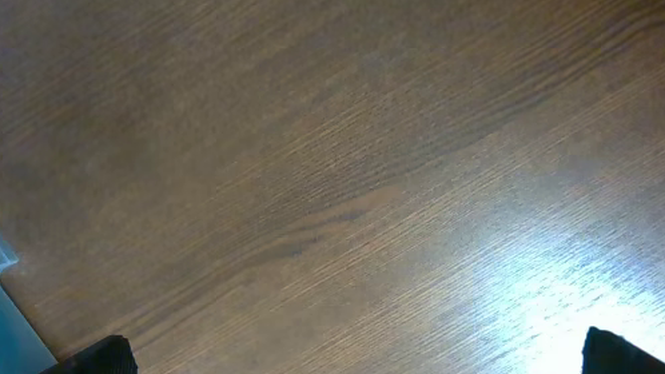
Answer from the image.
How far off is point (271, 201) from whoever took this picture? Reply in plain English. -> 32.2 cm.
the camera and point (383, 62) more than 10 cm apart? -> Yes
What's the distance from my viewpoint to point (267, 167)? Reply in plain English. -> Estimated at 32.2 cm.
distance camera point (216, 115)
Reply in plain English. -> About 32.1 cm from the camera.
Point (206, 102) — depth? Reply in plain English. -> The camera is 32.1 cm from point (206, 102).
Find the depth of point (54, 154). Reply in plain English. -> Approximately 32.2 cm.
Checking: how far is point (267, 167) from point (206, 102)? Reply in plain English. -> ~6.5 cm
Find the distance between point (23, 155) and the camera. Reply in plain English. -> 32.2 cm from the camera.
